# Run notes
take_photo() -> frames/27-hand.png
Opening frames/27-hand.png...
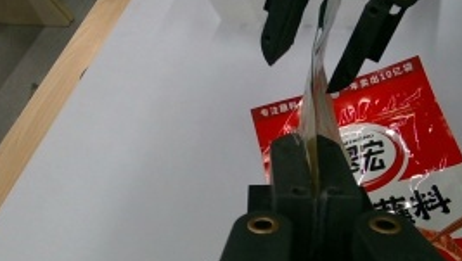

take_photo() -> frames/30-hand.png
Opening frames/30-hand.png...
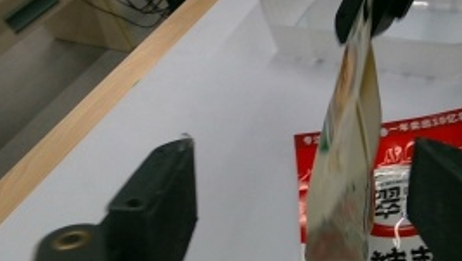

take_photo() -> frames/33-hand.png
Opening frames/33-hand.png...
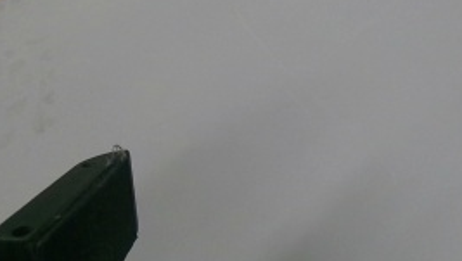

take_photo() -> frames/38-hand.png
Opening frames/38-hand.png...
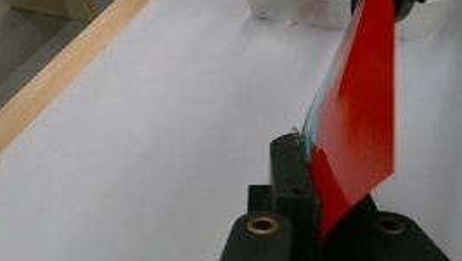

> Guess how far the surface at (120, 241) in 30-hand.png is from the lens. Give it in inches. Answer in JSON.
{"result_in": 2.8}
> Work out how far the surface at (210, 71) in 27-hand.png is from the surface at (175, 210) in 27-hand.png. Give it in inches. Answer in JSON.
{"result_in": 6.3}
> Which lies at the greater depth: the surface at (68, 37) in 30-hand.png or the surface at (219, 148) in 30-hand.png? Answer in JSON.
{"result": "surface at (68, 37) in 30-hand.png"}
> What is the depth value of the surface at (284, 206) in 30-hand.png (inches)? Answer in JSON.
{"result_in": 12.5}
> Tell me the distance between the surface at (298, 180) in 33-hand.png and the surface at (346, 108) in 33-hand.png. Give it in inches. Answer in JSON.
{"result_in": 1.9}
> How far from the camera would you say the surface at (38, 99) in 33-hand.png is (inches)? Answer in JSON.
{"result_in": 9.8}
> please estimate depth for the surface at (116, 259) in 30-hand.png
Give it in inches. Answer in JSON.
{"result_in": 2.8}
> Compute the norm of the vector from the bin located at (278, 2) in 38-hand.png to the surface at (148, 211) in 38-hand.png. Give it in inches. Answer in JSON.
{"result_in": 10.4}
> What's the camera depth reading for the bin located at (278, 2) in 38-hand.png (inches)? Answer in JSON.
{"result_in": 16.6}
